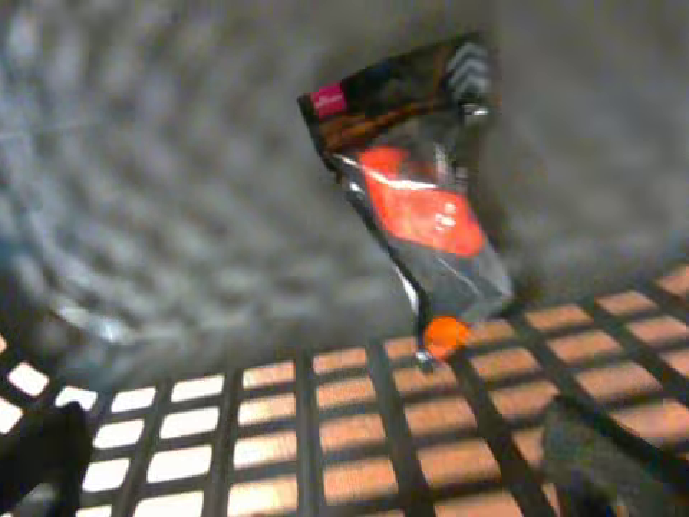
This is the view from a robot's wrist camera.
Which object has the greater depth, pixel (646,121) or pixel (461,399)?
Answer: pixel (646,121)
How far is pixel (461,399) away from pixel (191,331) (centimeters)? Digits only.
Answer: 14.0
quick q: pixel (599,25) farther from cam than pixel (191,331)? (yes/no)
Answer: no
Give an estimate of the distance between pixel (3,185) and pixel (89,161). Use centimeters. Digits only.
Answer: 4.2
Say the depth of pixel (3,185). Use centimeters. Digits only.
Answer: 20.6
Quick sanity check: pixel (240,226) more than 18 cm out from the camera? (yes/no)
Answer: yes
